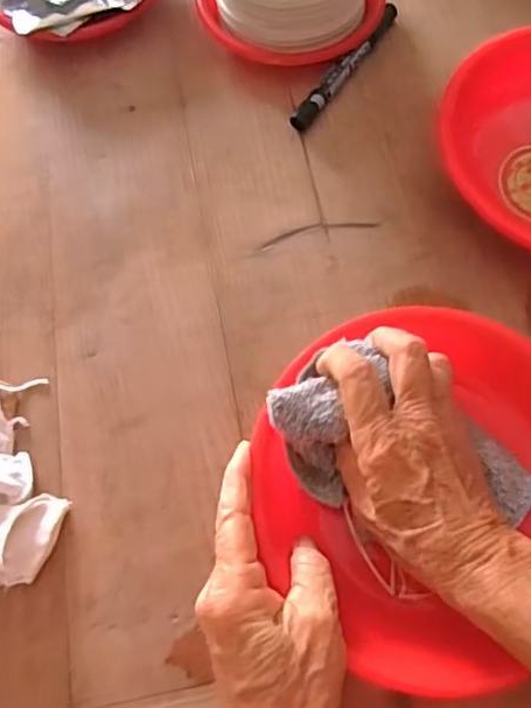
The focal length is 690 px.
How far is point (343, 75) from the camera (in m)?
0.507
